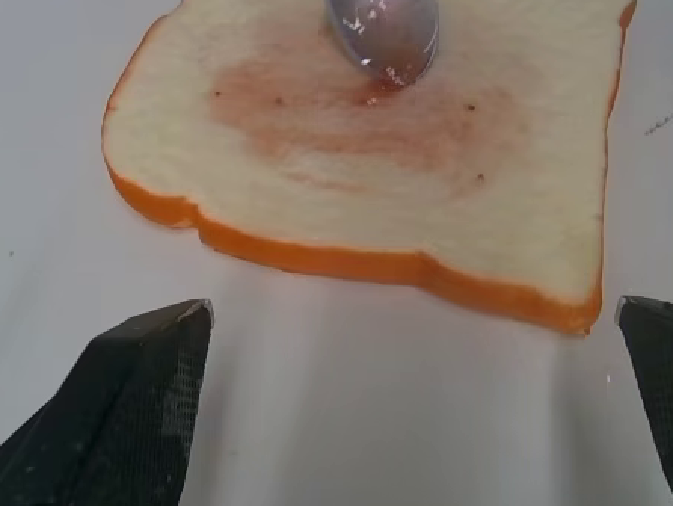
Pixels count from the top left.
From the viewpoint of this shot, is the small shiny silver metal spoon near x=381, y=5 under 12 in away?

Yes.

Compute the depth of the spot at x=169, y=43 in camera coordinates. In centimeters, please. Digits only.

17.5

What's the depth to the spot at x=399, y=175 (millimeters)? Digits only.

144

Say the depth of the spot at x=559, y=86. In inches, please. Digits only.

6.0

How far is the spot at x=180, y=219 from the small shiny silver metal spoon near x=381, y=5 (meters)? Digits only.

0.079

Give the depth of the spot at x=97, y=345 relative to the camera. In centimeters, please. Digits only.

7.9

